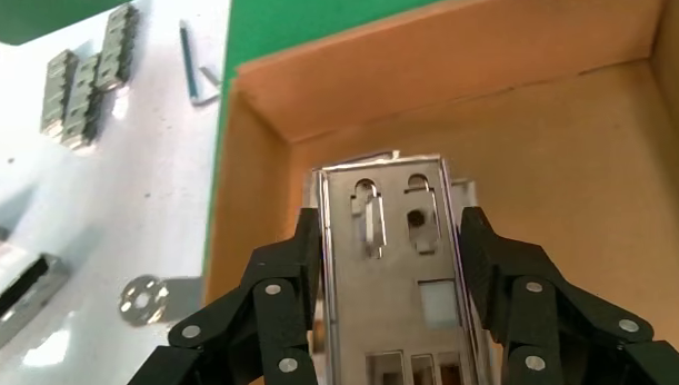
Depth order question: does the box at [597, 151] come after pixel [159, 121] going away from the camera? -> No
